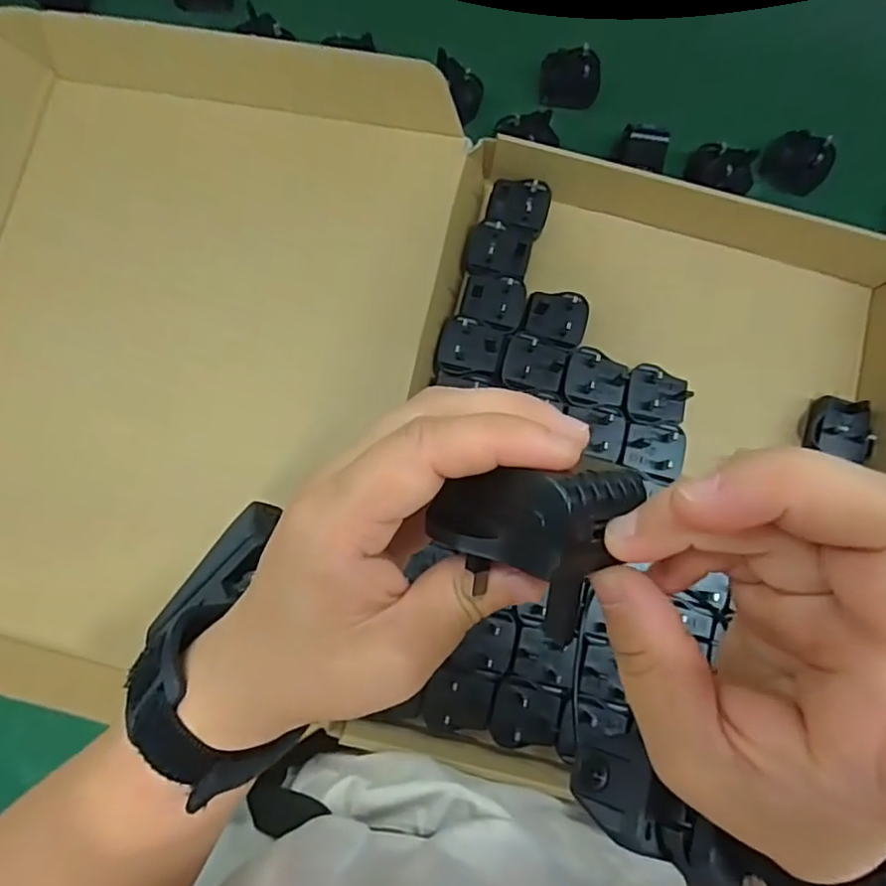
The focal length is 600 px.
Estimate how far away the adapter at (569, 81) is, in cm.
53.7
